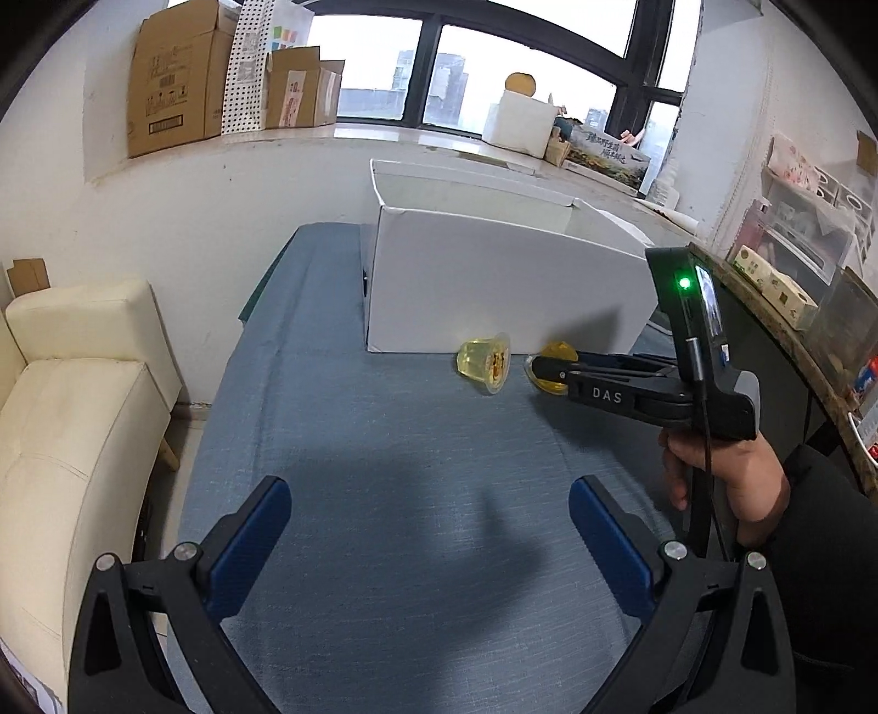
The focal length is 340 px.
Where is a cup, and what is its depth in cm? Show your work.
Pixel: (483, 360)
Opposite edges: (456, 363), (508, 363)
Size in the image = 508 - 456 = 52 px
Physical size ≈ 4.0 cm
Distance from the camera = focal length * physical size / size in the image = 340 * 4.0 / 52 = 26.2 cm
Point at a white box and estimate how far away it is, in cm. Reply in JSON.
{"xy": [465, 256], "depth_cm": 21.9}
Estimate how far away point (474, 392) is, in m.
0.258
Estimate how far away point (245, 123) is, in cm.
52.1
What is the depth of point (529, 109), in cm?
67.0
